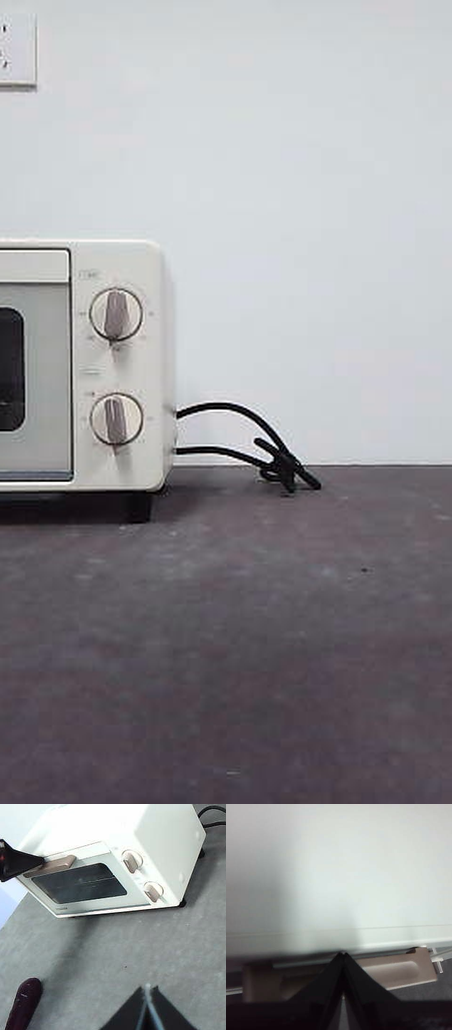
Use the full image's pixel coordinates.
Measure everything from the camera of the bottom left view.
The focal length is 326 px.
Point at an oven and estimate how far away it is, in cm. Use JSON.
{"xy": [122, 845], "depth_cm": 52.7}
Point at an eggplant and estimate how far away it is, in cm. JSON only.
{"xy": [22, 1008], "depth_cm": 65.3}
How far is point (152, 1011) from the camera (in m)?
0.108
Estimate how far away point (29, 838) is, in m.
0.730
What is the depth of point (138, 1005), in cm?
11.0
